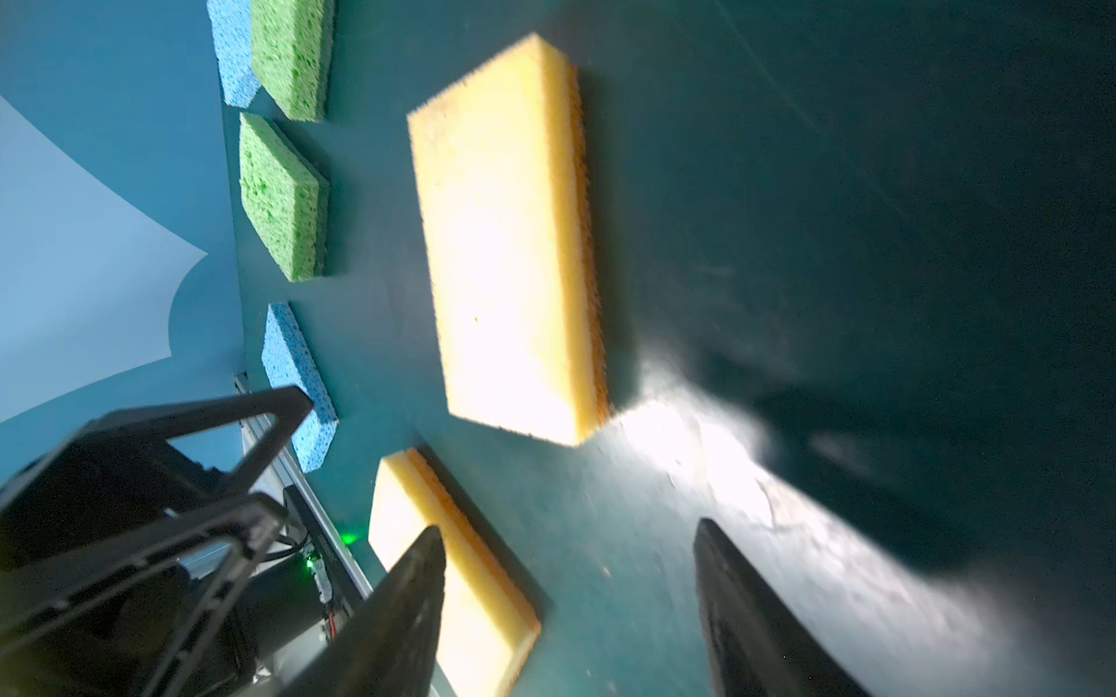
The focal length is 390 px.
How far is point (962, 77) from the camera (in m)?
0.074
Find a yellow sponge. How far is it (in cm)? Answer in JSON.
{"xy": [497, 136], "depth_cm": 11.8}
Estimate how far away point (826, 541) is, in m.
0.100
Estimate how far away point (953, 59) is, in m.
0.074
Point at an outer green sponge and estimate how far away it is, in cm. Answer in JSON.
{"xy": [284, 190], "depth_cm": 25.6}
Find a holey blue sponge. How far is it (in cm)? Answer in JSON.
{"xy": [288, 364], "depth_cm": 33.2}
